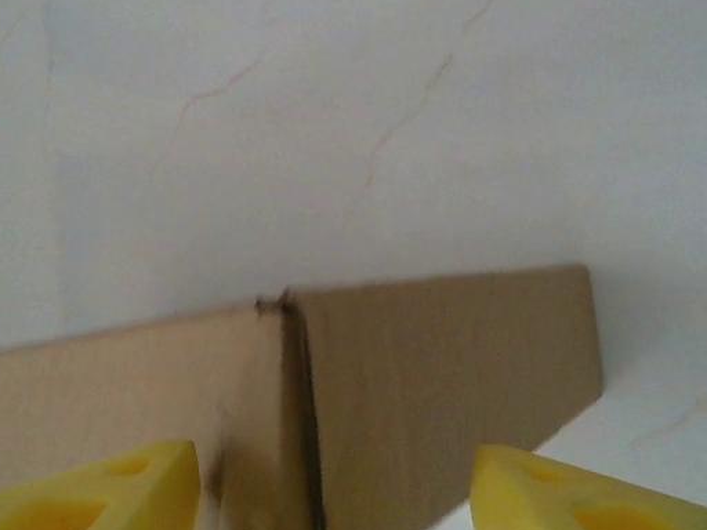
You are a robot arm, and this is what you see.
depth of the surface at (181, 115)	0.36 metres.
distance from camera to the box at (442, 370)	0.11 metres.
viewer distance to the surface at (238, 402)	0.09 metres.
